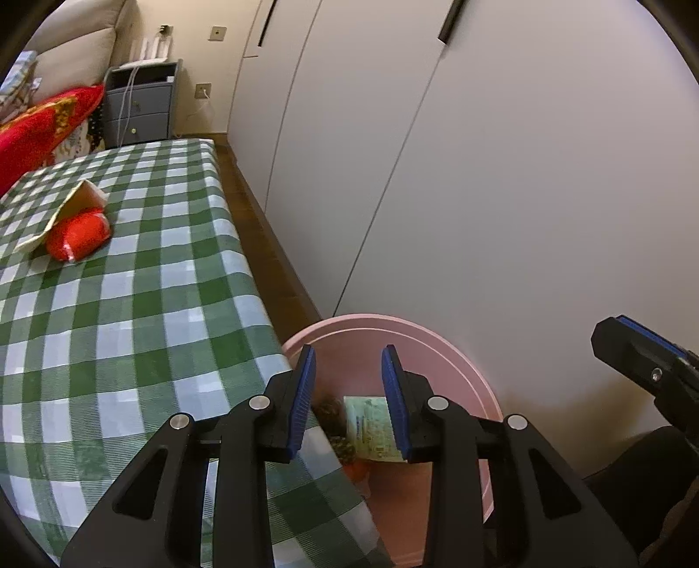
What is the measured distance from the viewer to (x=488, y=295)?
251 mm

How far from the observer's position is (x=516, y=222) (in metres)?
0.21

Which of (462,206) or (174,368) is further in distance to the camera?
(462,206)

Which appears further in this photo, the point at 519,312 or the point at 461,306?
the point at 461,306

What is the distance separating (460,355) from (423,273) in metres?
0.11

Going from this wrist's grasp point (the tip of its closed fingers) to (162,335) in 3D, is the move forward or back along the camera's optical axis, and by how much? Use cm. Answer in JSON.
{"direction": "forward", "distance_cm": 2.5}

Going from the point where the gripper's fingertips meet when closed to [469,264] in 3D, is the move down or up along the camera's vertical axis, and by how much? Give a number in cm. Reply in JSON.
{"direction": "up", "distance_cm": 5.6}

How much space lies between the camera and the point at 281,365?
175mm

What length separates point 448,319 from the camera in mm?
298

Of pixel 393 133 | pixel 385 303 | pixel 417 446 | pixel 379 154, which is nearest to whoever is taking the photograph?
pixel 417 446

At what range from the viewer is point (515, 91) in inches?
6.69

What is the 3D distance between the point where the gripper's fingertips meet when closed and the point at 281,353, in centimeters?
7.4

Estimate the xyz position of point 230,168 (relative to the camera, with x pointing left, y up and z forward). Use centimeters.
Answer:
(54.8, 53.3, 106.5)

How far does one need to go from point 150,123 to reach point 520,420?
51.72 inches

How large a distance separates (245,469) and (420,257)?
0.997 ft

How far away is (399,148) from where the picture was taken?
31.1cm

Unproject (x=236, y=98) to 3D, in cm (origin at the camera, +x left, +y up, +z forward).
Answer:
(57.1, 93.7, 102.6)

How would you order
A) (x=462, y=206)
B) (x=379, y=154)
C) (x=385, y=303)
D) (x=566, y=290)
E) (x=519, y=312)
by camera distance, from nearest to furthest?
(x=566, y=290) < (x=519, y=312) < (x=462, y=206) < (x=379, y=154) < (x=385, y=303)

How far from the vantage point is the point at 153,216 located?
23.9cm

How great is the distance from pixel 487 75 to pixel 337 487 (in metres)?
0.37

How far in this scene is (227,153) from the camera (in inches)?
46.45

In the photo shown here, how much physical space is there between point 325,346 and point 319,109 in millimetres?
447

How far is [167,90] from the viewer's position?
2.226 feet

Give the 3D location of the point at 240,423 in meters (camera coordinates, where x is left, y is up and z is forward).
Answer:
(0.032, -0.040, 0.066)

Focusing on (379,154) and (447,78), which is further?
(379,154)

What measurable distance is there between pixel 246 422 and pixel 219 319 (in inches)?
5.33

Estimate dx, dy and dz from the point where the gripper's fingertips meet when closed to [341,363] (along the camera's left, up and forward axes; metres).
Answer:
(0.010, -0.056, 0.172)
